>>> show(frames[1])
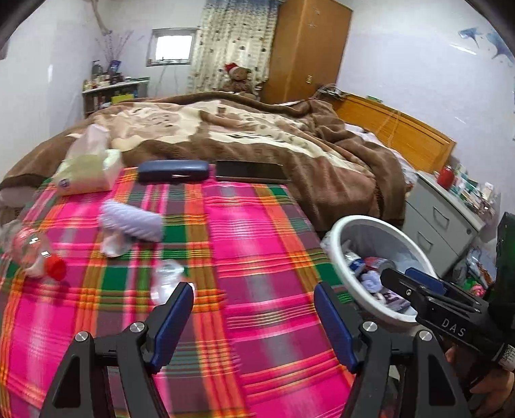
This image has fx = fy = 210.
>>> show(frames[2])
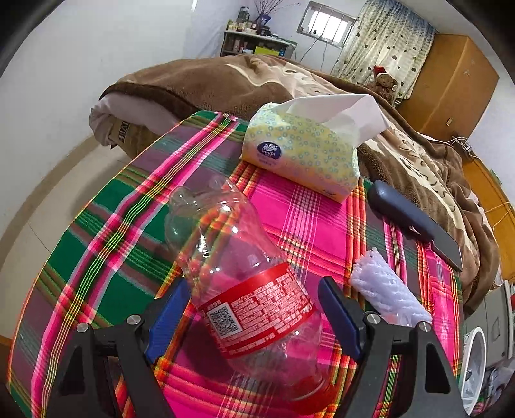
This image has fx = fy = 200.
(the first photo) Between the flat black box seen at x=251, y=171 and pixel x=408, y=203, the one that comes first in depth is the flat black box seen at x=251, y=171.
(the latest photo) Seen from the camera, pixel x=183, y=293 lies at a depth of 9.8 cm.
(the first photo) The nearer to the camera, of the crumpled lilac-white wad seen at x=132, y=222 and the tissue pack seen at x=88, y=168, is the crumpled lilac-white wad.
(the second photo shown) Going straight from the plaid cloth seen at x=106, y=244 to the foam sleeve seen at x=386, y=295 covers 24.1 cm.
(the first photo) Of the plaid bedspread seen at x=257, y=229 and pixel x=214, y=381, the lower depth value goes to pixel x=214, y=381.
